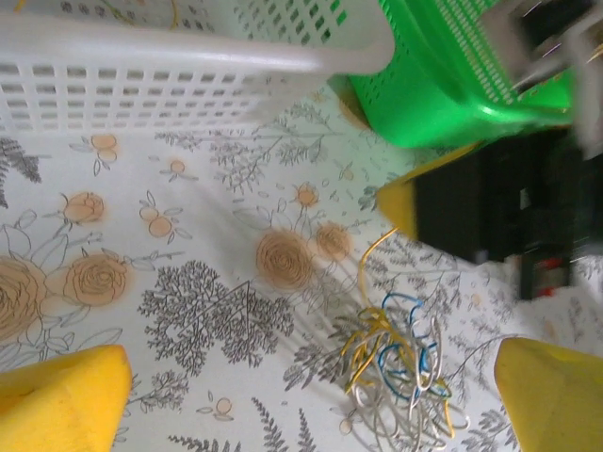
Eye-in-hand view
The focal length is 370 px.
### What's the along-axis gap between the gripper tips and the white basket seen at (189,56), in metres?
About 0.075 metres

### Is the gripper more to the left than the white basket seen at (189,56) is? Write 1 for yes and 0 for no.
0

